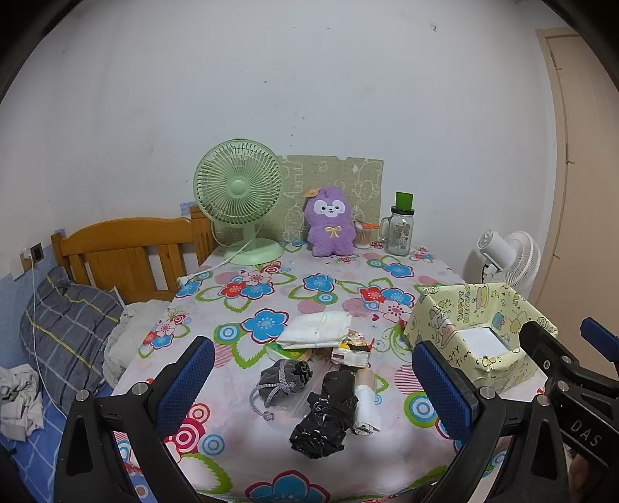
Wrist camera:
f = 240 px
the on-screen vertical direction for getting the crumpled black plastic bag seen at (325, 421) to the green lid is up
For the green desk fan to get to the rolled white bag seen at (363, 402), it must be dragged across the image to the right.
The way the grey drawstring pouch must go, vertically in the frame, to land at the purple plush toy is up.
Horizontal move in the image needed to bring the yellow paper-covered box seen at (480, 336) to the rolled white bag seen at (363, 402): left.
